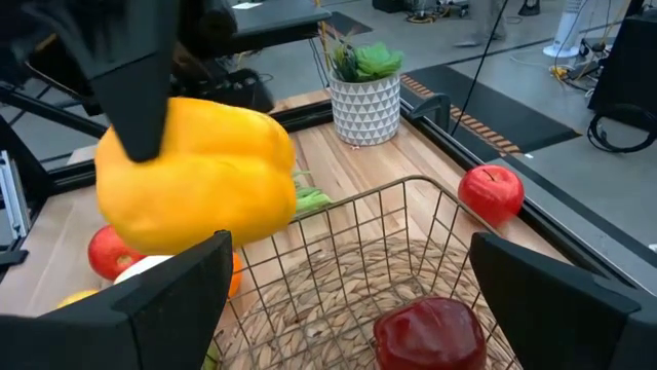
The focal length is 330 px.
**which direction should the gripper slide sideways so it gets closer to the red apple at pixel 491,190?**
right

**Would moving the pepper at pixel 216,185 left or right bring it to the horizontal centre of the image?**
right

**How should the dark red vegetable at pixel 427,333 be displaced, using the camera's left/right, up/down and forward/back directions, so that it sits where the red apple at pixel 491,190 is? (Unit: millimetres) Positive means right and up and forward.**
[127, 116, 149]

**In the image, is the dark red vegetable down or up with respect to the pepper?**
down

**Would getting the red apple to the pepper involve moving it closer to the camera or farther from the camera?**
closer

